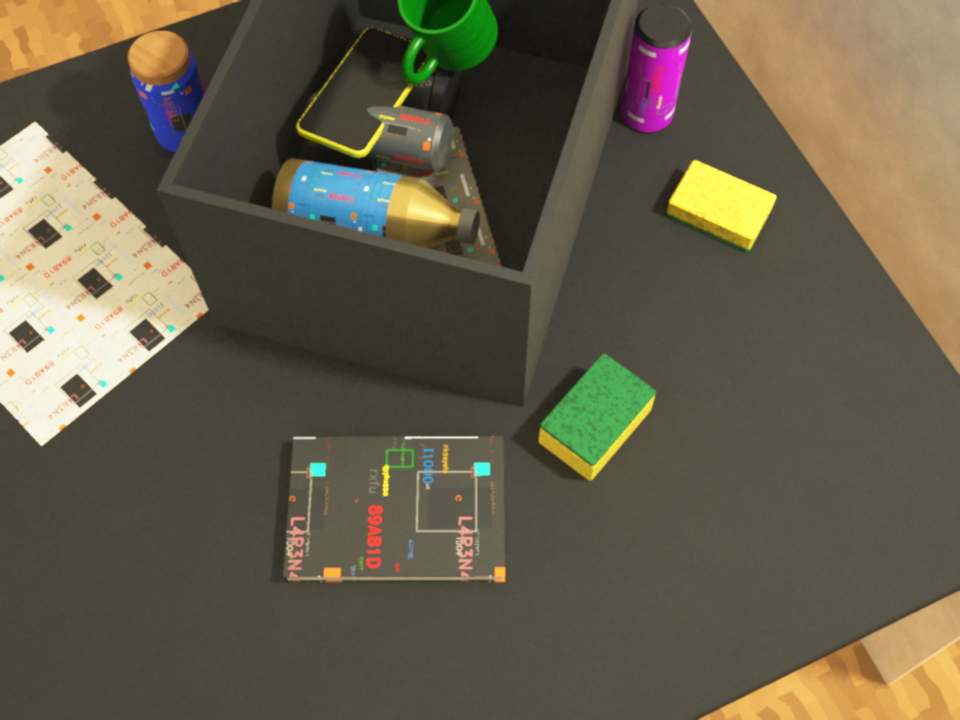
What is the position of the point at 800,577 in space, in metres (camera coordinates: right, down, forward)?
(0.270, 0.184, 1.012)

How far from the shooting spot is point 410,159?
1.112 metres

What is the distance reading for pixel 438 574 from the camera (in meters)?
0.999

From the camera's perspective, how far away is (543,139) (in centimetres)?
121.2

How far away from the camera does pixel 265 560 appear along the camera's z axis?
1.022 meters

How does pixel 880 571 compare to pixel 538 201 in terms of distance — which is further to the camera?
pixel 538 201

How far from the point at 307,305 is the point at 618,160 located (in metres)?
0.369

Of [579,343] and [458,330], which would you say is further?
[579,343]

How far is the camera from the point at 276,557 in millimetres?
1023

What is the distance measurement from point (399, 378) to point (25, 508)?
1.132 feet

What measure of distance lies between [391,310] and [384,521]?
0.181 meters

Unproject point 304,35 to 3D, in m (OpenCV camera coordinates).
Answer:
(-0.166, -0.306, 1.132)

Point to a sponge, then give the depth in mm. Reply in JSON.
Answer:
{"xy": [720, 206], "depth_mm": 1145}

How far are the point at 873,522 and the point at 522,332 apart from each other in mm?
354

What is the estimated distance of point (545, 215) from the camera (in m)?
0.914

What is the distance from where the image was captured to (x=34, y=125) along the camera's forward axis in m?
1.227

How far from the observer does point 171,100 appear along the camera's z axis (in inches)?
44.55

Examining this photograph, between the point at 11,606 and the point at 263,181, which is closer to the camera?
the point at 11,606

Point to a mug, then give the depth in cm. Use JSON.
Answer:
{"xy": [450, 41], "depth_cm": 108.4}
